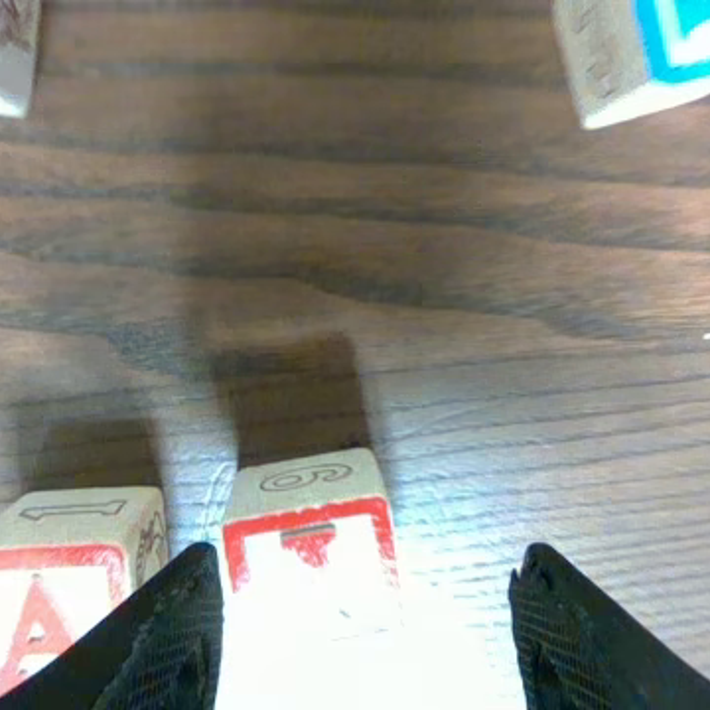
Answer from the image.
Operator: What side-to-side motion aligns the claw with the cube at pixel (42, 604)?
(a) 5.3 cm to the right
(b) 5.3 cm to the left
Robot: (b) 5.3 cm to the left
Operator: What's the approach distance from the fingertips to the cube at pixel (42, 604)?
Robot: 0.6 cm
